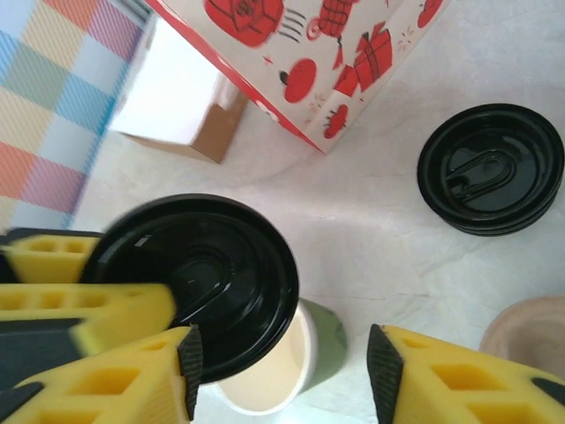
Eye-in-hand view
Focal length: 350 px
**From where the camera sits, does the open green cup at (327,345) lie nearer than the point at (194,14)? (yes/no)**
No.

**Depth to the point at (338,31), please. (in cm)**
About 28.5 centimetres.

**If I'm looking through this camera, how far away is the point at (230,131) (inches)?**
About 18.4 inches.

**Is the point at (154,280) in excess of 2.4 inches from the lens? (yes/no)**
Yes.

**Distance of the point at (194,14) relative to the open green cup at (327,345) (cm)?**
About 23.5 centimetres.

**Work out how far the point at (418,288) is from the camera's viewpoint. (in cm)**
About 29.6 centimetres.

